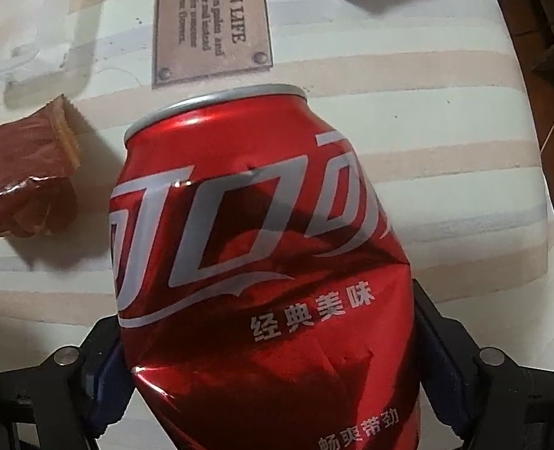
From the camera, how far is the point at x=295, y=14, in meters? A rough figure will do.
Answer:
0.13 meters
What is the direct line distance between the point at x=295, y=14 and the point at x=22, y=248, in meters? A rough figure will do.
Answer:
0.16 meters
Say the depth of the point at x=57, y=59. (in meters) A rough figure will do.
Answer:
0.14 meters
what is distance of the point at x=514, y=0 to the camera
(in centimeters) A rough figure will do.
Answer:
52 centimeters
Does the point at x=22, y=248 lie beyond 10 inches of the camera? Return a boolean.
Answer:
false
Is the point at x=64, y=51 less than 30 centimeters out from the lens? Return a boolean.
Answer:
true
